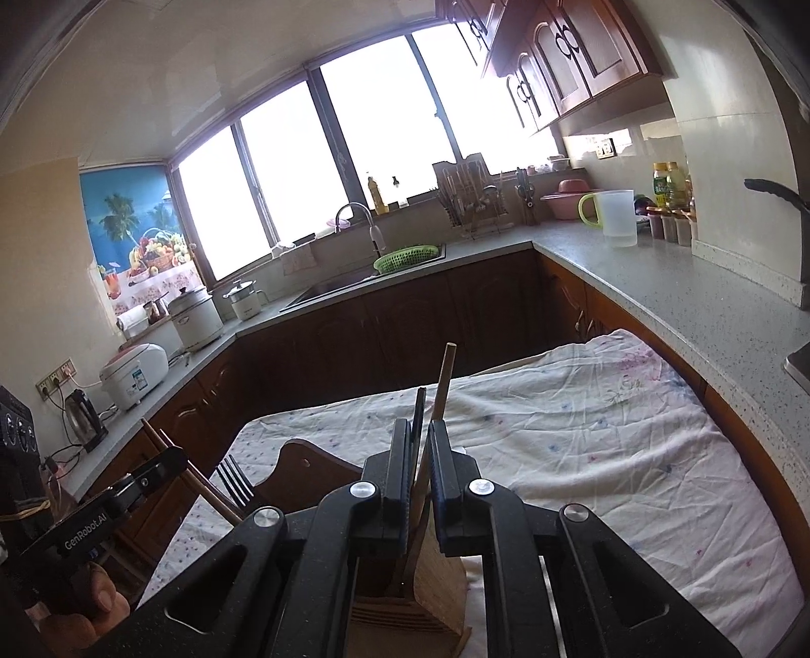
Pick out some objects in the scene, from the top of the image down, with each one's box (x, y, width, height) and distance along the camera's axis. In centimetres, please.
- yellow bottle: [368, 175, 20, 40]; 159.3 cm
- clear plastic pitcher: [579, 190, 58, 57]; 68.1 cm
- green plastic basket: [373, 245, 66, 30]; 127.4 cm
- white pot: [168, 286, 55, 66]; 131.5 cm
- white pot: [232, 290, 36, 31]; 156.7 cm

